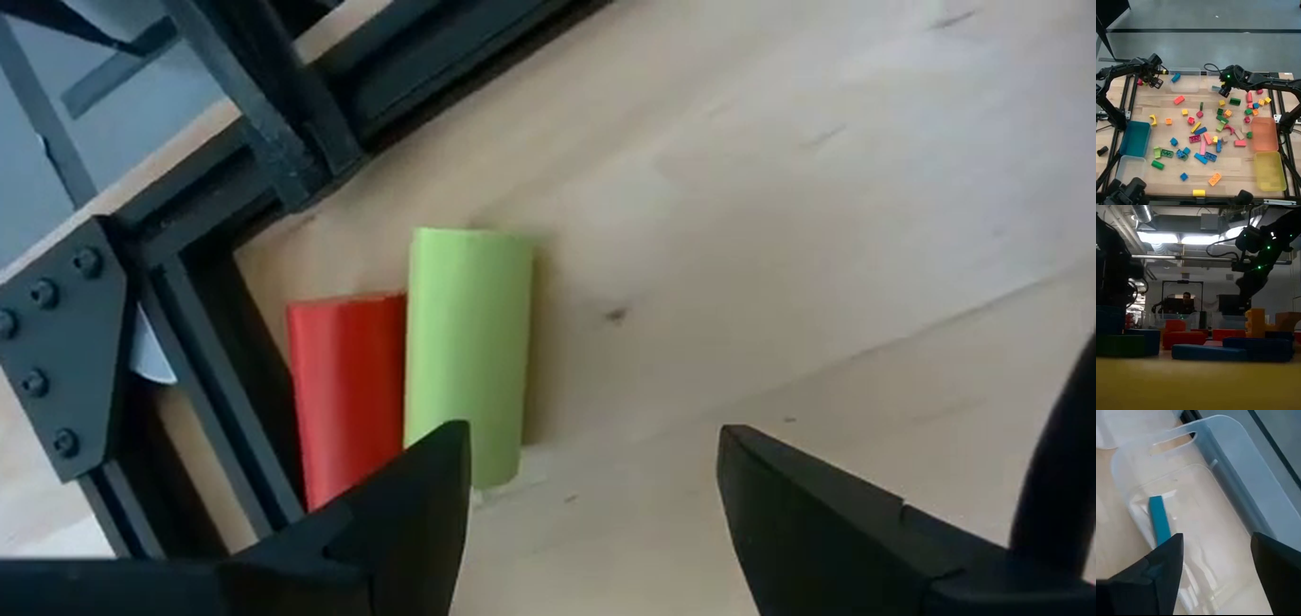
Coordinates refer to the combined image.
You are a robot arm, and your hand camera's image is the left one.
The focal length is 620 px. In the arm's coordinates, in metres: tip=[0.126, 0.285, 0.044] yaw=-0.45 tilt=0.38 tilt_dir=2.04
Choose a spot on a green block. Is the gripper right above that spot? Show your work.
Green block: at (467, 350)
Going straight down, the gripper lands at: (624, 398)
Gap right in the image: about -0.033 m
Gap up in the image: about 0.014 m
Image right, in the arm's axes = (cos(yaw), sin(yaw)) = (cos(-0.45), sin(-0.45)) = (0.900, -0.435)
Image up, in the arm's axes = (-sin(yaw), cos(yaw)) = (0.435, 0.900)
Move = gap right * image right + gap up * image up = -0.033 * (0.900, -0.435) + 0.014 * (0.435, 0.900) = (-0.024, 0.027) m
Goal = tip + move = (0.126, 0.285) + (-0.024, 0.027) = (0.102, 0.312) m
Length of the move = sqrt((-0.024)^2 + 0.027^2) = 0.036 m
Lined up (within 0.02 m)? 0.036 >= 0.02, so no
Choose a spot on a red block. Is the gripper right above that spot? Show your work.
Red block: at (344, 390)
Going straight down, the gripper lands at: (624, 398)
Gap right in the image: about -0.064 m
Gap up in the image: about 0.004 m
Image right, in the arm's axes = (cos(yaw), sin(yaw)) = (cos(-0.45), sin(-0.45)) = (0.900, -0.435)
Image up, in the arm's axes = (-sin(yaw), cos(yaw)) = (0.435, 0.900)
Move = gap right * image right + gap up * image up = -0.064 * (0.900, -0.435) + 0.004 * (0.435, 0.900) = (-0.056, 0.031) m
Goal = tip + move = (0.126, 0.285) + (-0.056, 0.031) = (0.070, 0.316) m
Length of the move = sqrt((-0.056)^2 + 0.031^2) = 0.064 m
Lined up (within 0.02 m)? 0.064 >= 0.02, so no
